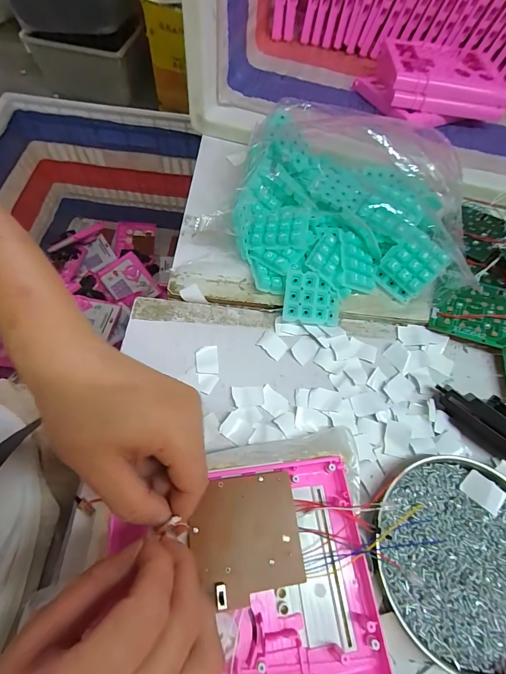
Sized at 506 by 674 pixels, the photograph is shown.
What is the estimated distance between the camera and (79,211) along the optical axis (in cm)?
121.6

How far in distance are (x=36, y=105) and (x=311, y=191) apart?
36.44 inches

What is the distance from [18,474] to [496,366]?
46.6 centimetres

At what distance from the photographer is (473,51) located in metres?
0.534

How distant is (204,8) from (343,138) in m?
0.215

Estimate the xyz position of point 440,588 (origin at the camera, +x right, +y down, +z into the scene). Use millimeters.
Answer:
(133, 180, 241)

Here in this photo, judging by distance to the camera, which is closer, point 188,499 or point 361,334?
point 188,499

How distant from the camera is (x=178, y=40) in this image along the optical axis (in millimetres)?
1309

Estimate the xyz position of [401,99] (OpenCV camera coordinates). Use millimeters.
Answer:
(207, -331, 470)

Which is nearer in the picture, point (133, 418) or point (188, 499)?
point (133, 418)

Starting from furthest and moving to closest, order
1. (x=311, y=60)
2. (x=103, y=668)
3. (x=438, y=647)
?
(x=311, y=60) > (x=438, y=647) > (x=103, y=668)

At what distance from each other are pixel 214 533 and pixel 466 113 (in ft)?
2.029

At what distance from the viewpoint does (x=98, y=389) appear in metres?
0.178

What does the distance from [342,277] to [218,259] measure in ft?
0.438

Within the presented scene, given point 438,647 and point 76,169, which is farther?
point 76,169

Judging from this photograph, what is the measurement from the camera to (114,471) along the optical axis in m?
0.176

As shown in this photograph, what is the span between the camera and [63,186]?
43.07 inches

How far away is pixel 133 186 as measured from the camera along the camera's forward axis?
1.098m

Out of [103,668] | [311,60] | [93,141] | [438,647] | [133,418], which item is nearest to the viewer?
[103,668]

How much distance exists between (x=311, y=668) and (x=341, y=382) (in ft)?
0.665

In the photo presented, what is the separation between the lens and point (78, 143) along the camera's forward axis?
3.225 feet

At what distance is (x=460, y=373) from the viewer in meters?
0.338

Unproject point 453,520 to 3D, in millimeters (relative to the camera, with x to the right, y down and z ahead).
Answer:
(160, 147, 270)
